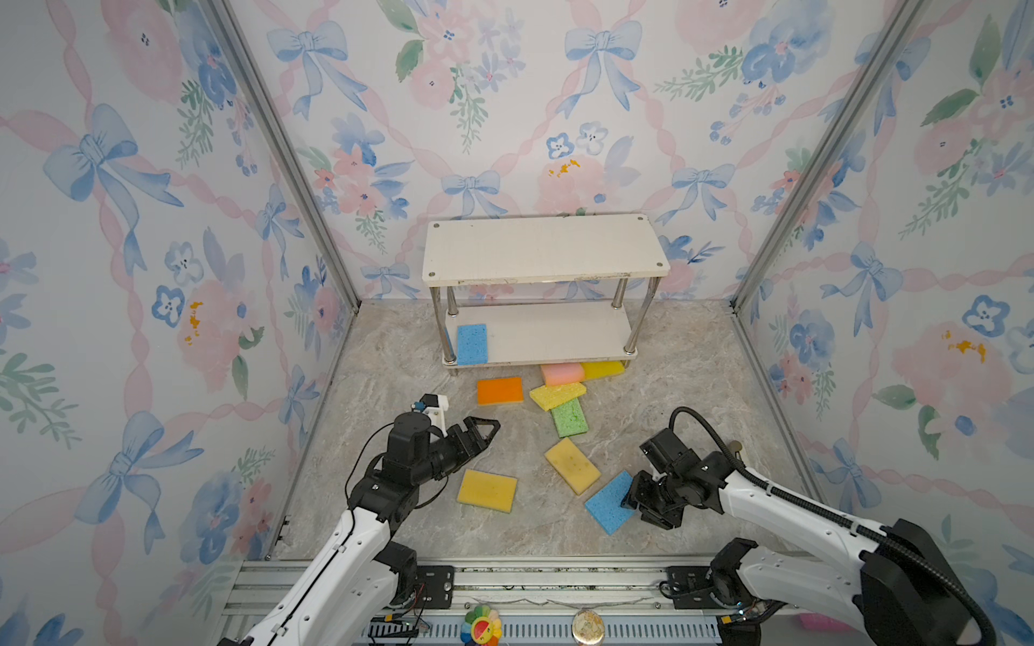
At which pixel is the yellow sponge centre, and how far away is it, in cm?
(571, 464), 89.3 cm
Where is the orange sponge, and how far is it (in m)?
(494, 391), 1.029 m
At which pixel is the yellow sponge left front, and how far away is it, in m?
(496, 492), 0.856 m
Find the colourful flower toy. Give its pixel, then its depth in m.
(482, 625), 0.703 m
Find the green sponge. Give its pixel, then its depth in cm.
(569, 418), 96.7 cm
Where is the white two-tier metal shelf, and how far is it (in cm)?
(578, 246), 85.6 cm
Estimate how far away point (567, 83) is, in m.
0.82
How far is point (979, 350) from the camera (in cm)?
59.8
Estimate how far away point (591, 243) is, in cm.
86.3
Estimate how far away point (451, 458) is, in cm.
69.8
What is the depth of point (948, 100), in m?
0.66
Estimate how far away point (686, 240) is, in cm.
110.6
